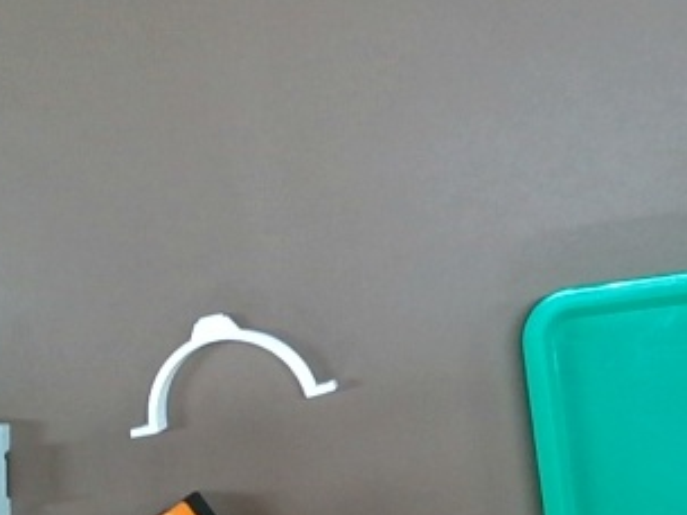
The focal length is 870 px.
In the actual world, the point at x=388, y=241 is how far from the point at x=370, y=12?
16.1 centimeters

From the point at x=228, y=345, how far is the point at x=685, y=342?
32.9 centimeters

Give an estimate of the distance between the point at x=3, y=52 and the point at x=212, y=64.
15.2 centimeters

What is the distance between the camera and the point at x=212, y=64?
64.6 centimeters

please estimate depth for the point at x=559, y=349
60.7 centimeters

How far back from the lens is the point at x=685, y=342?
59.6 centimeters

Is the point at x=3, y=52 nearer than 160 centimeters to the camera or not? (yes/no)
Yes

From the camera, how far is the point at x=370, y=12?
63.1 centimeters

